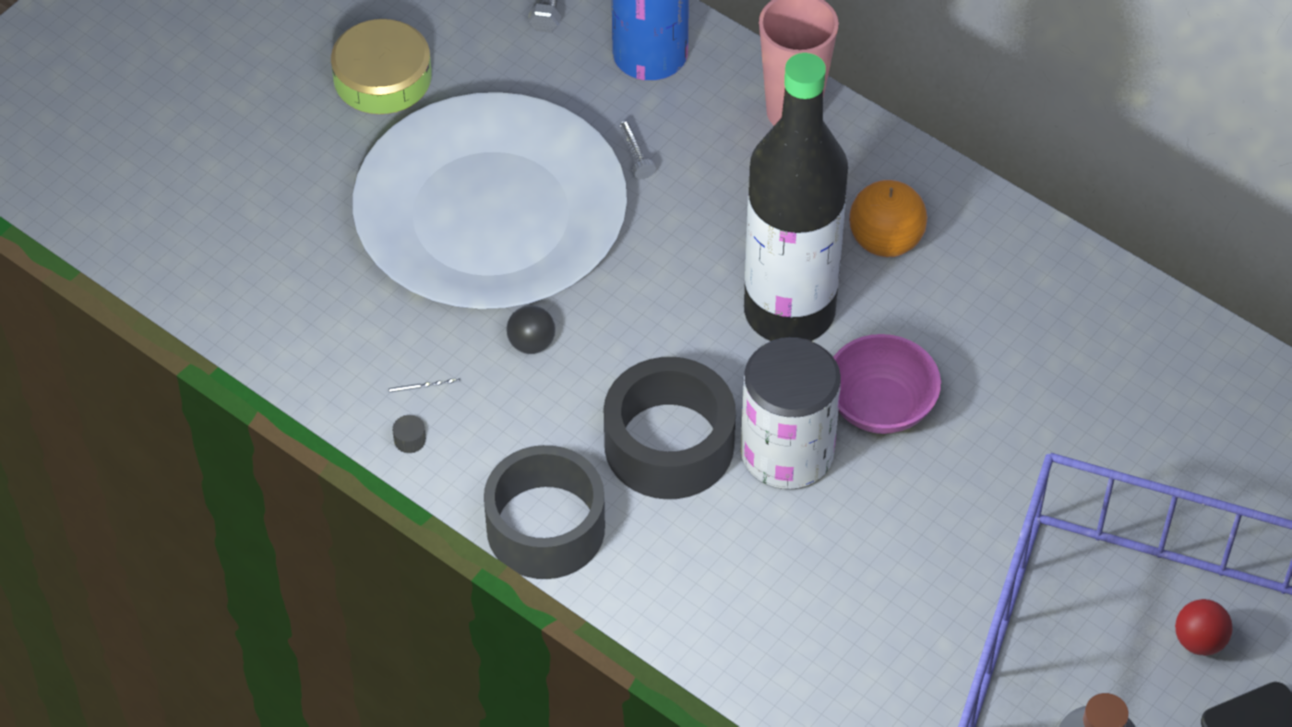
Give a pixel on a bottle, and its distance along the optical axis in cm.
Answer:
[795, 214], 227.5 cm

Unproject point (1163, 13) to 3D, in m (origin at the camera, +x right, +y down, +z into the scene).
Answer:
(0.454, -0.307, 2.608)

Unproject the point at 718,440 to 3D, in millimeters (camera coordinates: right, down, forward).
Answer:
(56, 60, 2307)

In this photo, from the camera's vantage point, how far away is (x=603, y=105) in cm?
256.3

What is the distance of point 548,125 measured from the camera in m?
2.528

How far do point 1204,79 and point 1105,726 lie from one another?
31.03 inches

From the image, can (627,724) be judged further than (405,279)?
No

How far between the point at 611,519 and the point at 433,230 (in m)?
0.320

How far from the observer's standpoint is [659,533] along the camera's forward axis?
2315 mm

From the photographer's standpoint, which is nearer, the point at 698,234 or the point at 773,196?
the point at 773,196

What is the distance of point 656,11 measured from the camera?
2.500 m

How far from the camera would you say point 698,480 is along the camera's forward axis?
7.608ft

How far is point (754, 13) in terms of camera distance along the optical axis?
3.013m

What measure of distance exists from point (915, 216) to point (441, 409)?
0.418 m

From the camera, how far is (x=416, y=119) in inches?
99.40

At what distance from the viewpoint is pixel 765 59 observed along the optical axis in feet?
8.141

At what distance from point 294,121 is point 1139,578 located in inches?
32.31

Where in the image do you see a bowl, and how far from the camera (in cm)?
(886, 383), 239.1 cm

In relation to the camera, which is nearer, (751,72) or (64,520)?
(64,520)
